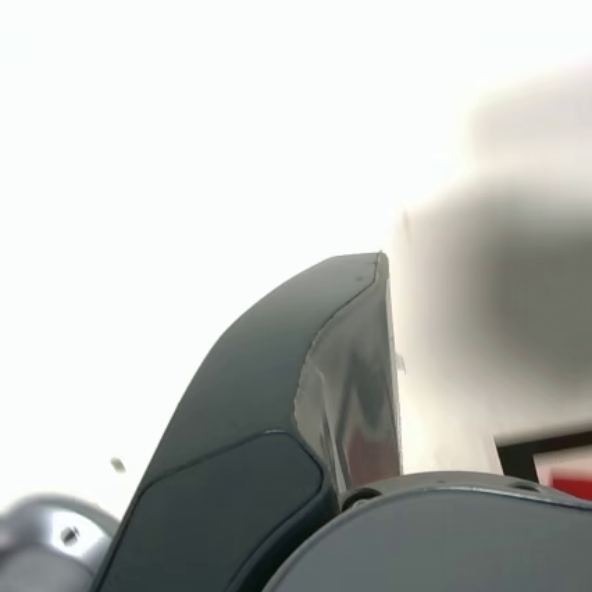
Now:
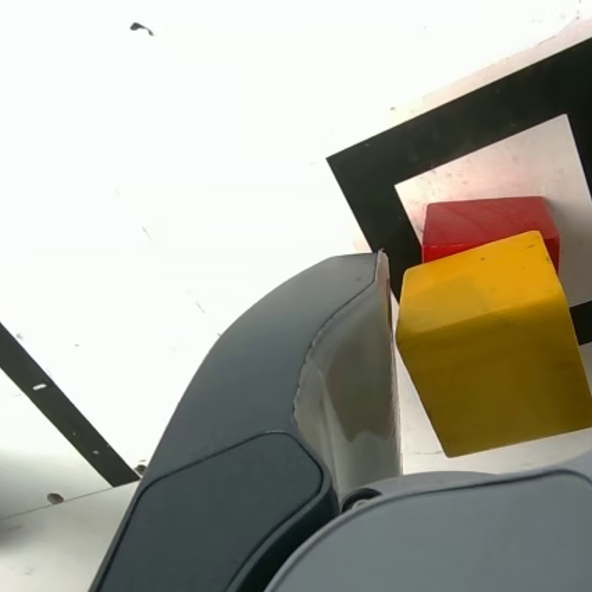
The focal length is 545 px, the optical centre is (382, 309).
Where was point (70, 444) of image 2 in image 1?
hidden
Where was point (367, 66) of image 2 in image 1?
[536, 402]
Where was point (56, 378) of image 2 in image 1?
hidden
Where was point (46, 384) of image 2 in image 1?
hidden
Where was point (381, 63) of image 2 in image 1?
[545, 402]
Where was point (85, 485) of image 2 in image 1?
out of view
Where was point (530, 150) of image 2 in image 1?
out of view
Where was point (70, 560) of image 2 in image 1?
out of view
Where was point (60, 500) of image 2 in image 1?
out of view
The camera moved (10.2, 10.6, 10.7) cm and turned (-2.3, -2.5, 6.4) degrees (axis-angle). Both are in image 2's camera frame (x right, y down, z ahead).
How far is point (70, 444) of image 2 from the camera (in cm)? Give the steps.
In image 1: hidden, so can't triangulate
Depth by eye ≈ 27.6 cm
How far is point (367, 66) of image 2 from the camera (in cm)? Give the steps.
In image 1: (536, 402)
Lens distortion: small
Without the rotation = (536, 402) rotated by (2.3, 2.5, -6.4) degrees = (569, 362)
Parallax in y = 362 - 66 = 296 px
Pixels from centre = 362 - 309 = 53 px
Depth = (focal length × move down - pixels from centre × move ahead) / parallax = (545 × 10.6 - 53 × 10.7) / 296 = (5777 - 567.1) / 296 = 5209.9 / 296 = 17.6 cm
